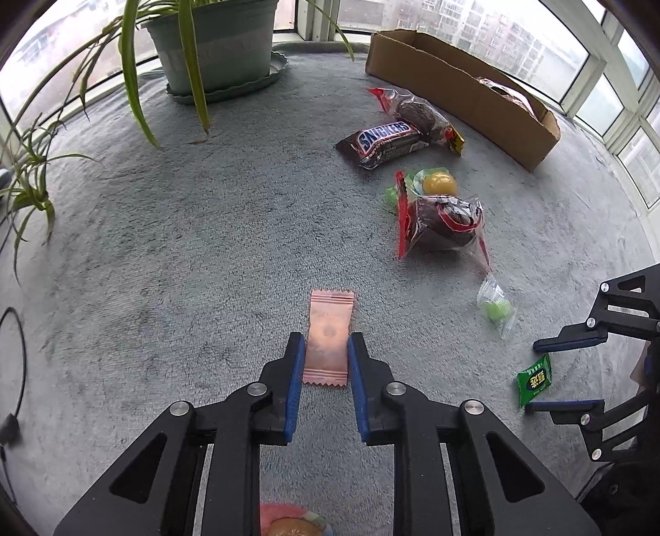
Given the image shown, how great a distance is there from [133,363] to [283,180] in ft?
0.502

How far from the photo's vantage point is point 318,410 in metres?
0.113

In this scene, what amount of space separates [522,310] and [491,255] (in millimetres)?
48

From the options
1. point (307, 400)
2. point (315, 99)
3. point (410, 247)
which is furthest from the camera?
point (315, 99)

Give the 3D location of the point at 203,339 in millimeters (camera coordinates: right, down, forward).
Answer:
(-67, 38, 120)

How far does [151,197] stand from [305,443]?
0.631 ft

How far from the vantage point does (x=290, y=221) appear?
155 millimetres

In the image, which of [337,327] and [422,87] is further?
[422,87]

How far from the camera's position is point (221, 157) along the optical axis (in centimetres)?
17.5

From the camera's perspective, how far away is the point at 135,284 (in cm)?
12.7

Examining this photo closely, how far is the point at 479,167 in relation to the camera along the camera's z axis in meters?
0.208

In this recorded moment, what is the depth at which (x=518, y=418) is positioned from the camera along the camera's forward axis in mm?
114

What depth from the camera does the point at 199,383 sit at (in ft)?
0.362

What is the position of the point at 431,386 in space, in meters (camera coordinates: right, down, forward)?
(0.056, 0.065, 0.122)

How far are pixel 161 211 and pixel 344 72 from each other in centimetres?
27.8

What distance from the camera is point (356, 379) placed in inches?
3.54

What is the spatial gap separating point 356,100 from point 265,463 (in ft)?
1.012

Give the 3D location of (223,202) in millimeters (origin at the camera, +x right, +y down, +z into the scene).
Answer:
(-71, -44, 157)

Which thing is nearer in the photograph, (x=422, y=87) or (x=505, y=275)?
(x=505, y=275)

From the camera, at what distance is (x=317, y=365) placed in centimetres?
12.1

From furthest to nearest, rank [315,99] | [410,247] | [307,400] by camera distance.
[315,99] → [410,247] → [307,400]

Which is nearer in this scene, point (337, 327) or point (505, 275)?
point (337, 327)

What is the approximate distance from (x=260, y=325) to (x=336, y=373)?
46mm
